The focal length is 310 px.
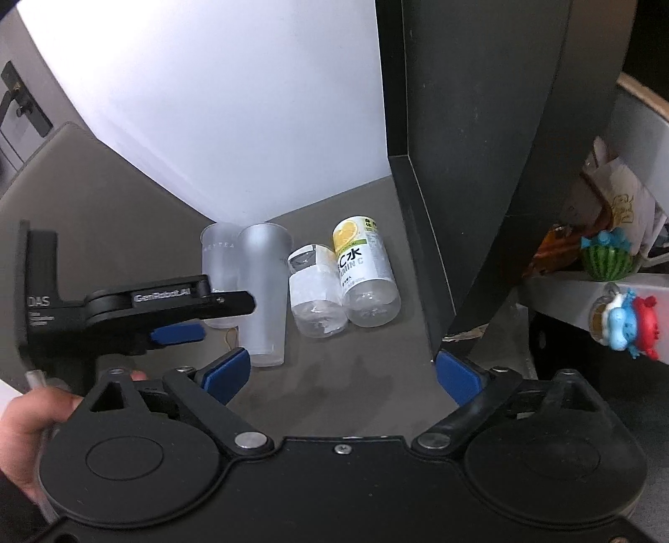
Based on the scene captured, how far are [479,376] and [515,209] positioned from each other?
2.74 inches

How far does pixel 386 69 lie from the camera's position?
0.979 ft

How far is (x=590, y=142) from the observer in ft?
0.260

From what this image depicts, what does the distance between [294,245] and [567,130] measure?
420mm

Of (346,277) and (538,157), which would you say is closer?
(538,157)

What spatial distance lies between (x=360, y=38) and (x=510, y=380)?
370 mm

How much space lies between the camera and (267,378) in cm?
36.3

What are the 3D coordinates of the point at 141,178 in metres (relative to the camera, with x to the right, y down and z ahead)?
(-0.323, -0.166, 0.399)

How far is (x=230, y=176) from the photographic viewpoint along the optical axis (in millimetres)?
466

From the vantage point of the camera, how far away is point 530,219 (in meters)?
0.117

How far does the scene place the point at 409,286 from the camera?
36.6cm

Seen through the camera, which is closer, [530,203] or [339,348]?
[530,203]

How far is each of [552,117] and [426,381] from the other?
277mm

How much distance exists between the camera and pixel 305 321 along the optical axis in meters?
0.336

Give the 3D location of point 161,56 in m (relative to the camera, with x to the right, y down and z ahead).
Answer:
(-0.243, -0.302, 0.278)

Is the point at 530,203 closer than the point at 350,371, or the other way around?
the point at 530,203

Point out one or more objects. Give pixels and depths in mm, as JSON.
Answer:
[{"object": "tall cup", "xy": [264, 293], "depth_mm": 366}, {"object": "HEYTEA cup", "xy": [218, 255], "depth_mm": 420}]

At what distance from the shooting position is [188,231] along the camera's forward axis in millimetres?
461
